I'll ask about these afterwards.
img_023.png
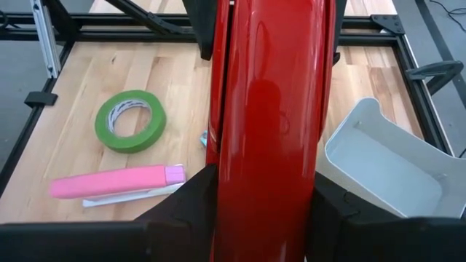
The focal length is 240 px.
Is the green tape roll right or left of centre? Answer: left
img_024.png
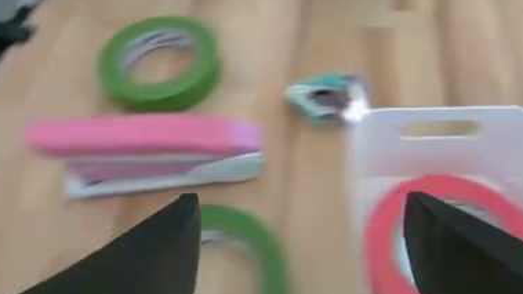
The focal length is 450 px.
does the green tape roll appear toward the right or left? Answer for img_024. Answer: left
